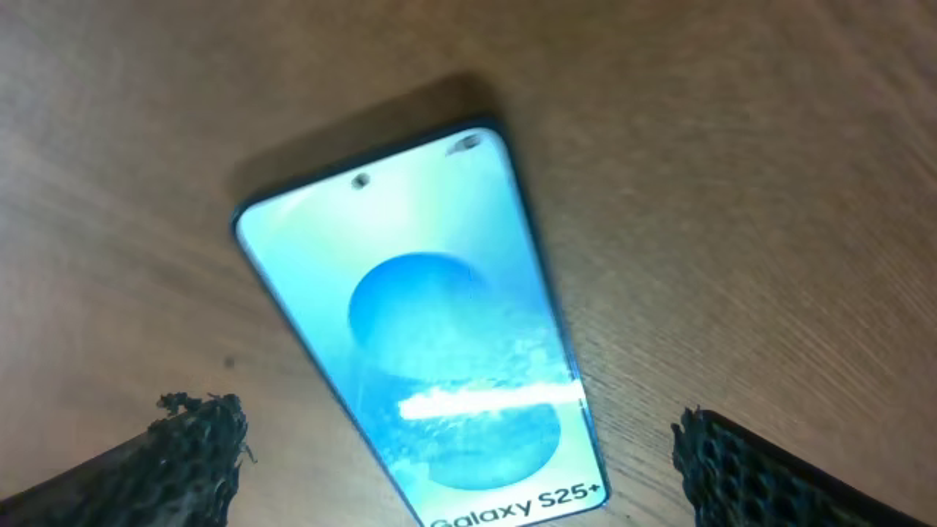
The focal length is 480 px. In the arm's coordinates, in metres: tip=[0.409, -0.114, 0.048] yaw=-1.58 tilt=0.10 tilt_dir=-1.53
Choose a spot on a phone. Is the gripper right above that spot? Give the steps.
Phone: at (388, 246)
Where the gripper would land: (451, 308)
Gap right in the image ≈ -0.017 m
Gap up in the image ≈ 0.020 m
Image right, in the arm's axes = (cos(yaw), sin(yaw)) = (cos(-1.58), sin(-1.58)) = (-0.009, -1.000)
Image up, in the arm's axes = (-sin(yaw), cos(yaw)) = (1.000, -0.009)
Move = gap right × image right + gap up × image up = -0.017 × (-0.009, -1.000) + 0.020 × (1.000, -0.009) = (0.020, 0.017) m
New position = tip + move = (0.409, -0.114) + (0.020, 0.017) = (0.429, -0.097) m
Distance to move = √(0.020² + 0.017²) = 0.026 m
Lined up (within 0.02 m)? 0.026 ≥ 0.02, so no
